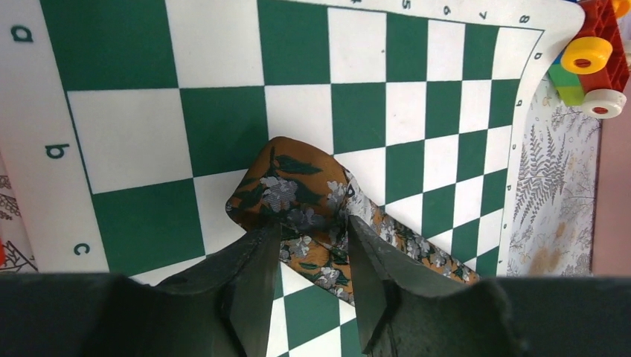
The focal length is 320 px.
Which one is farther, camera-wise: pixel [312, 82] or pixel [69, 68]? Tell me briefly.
pixel [312, 82]

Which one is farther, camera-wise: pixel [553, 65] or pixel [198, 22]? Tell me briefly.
pixel [553, 65]

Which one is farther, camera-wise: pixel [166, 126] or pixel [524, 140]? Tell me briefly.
pixel [524, 140]

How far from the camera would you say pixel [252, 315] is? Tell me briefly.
Roughly 8.7 cm from the viewpoint.

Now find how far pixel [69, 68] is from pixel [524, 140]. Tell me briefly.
Best guess: 32.8 cm.

